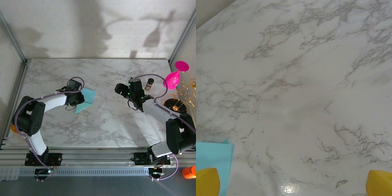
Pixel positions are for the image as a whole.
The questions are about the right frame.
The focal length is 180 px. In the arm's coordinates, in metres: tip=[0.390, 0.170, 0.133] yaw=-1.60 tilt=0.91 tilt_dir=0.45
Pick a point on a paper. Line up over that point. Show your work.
Paper: pixel (207, 156)
Spot straight below the gripper: (351, 176)
Error right in the image: about -0.239 m
Error up in the image: about 0.030 m
Image right, in the arm's axes = (cos(yaw), sin(yaw)) = (cos(-1.60), sin(-1.60)) = (-0.029, -1.000)
Image up, in the arm's axes = (-sin(yaw), cos(yaw)) = (1.000, -0.029)
Move = error right * image right + error up * image up = -0.239 * (-0.029, -1.000) + 0.030 * (1.000, -0.029) = (0.037, 0.238) m
New position = tip + move = (0.390, 0.170) + (0.037, 0.238) = (0.427, 0.408) m
Length of the move = sqrt(0.037^2 + 0.238^2) = 0.241 m
Lined up to begin with (within 0.02 m)? 0.241 >= 0.02, so no
